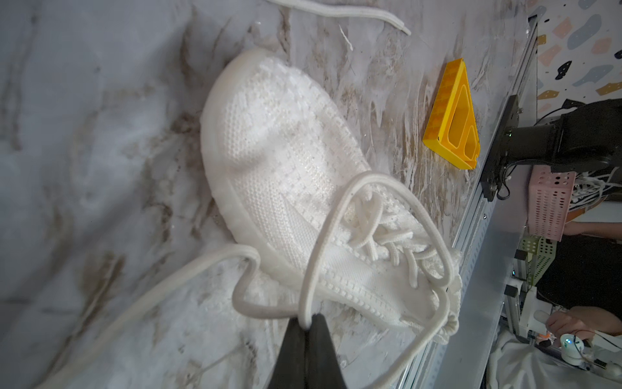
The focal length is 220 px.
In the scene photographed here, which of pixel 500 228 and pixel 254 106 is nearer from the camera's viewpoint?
pixel 254 106

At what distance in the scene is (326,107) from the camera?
0.343ft

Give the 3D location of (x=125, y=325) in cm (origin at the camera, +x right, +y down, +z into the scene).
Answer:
(-7.9, 5.0, 9.4)

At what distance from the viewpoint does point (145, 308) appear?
0.322 feet

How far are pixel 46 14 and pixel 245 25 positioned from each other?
0.233ft

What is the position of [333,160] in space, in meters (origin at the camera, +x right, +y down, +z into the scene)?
(0.014, -0.020, 0.113)

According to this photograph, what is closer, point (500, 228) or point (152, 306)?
point (152, 306)

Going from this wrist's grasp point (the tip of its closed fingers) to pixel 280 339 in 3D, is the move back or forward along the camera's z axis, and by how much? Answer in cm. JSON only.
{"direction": "forward", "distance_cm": 5.3}

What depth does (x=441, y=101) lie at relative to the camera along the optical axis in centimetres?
23.6

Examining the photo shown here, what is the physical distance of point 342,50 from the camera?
0.150 metres

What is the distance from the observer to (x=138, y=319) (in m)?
0.097

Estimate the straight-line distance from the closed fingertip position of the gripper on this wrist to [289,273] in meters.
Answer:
0.025

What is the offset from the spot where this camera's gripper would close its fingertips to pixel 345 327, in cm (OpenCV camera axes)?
(3.4, 5.2, 9.6)

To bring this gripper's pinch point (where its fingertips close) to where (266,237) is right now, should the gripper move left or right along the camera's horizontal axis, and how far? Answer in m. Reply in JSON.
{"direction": "left", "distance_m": 0.018}

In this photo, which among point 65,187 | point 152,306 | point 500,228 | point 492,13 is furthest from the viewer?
point 500,228

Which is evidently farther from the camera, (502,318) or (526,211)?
(502,318)

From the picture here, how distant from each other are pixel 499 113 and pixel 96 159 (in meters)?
0.547

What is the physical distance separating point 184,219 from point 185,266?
2.2 centimetres

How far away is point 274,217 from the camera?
98 millimetres

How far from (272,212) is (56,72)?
0.284ft

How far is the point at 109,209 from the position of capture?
86mm

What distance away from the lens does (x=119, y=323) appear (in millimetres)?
93

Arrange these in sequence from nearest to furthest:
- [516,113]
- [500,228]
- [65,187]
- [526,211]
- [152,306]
[65,187] → [152,306] → [516,113] → [500,228] → [526,211]

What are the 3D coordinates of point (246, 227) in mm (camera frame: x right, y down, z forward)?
(-27, 10, 96)

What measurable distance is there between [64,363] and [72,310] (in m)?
0.020

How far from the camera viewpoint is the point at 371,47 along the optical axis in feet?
0.552

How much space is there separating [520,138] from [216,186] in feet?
1.661
